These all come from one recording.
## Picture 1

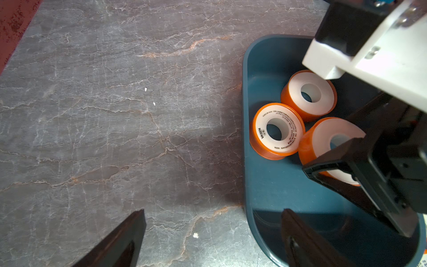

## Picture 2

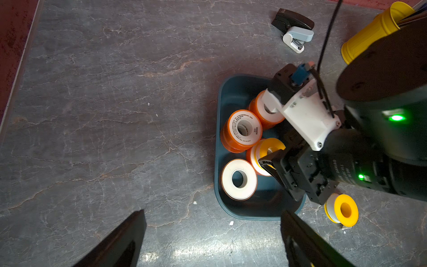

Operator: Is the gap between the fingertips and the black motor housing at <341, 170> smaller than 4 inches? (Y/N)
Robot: N
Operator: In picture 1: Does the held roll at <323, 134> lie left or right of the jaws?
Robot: right
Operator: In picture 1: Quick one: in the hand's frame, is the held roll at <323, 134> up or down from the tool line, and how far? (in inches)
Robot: up 0.4 inches
